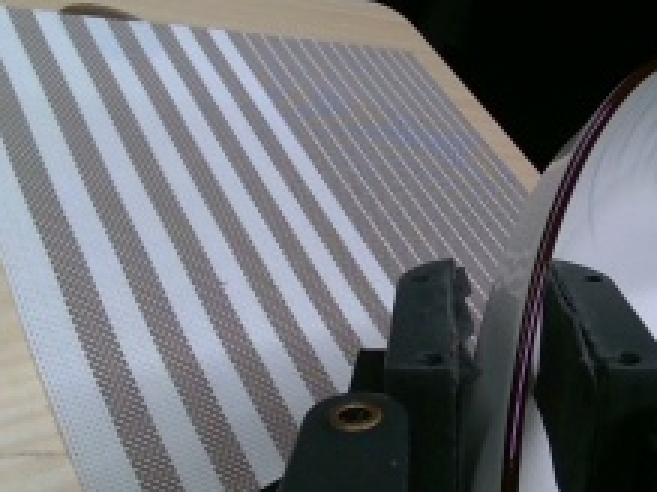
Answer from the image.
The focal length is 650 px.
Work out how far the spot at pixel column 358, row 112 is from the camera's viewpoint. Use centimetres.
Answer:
41 centimetres
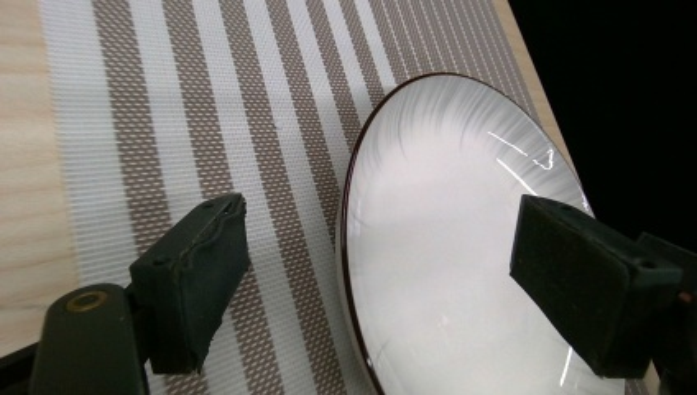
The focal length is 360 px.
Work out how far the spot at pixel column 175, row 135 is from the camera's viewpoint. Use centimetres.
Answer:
13 centimetres
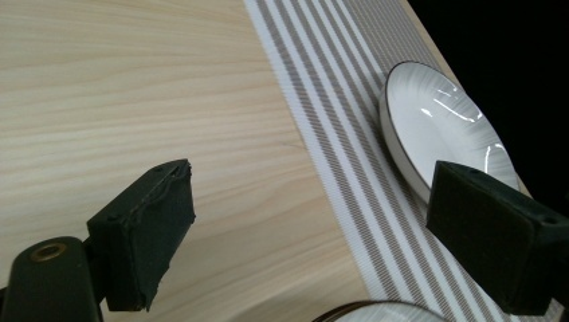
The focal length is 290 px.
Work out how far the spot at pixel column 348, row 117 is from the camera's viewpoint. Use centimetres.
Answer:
26 centimetres
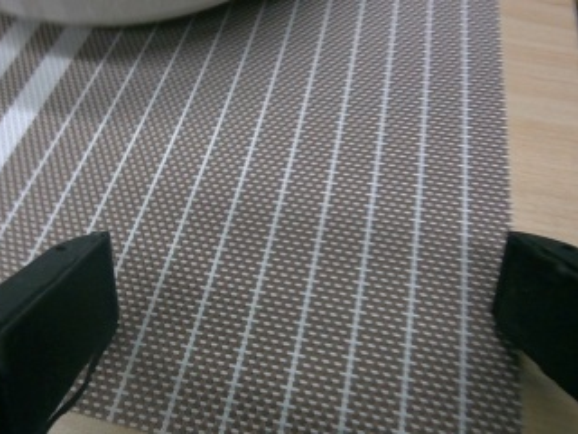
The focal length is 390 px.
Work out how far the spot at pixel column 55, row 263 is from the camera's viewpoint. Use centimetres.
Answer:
7 centimetres
